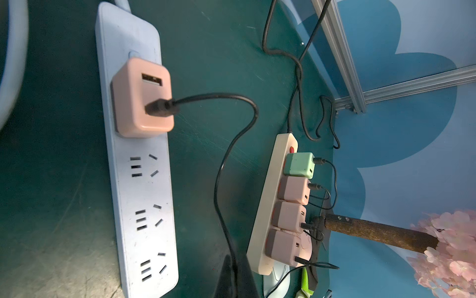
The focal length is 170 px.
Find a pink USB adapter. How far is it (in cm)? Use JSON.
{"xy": [141, 97], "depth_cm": 9.8}
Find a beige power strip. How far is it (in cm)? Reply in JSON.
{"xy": [268, 206], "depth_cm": 28.7}
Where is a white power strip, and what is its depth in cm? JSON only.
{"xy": [144, 206], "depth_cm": 13.8}
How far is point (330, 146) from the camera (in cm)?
60.8
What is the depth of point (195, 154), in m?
0.205
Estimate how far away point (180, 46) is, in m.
0.189
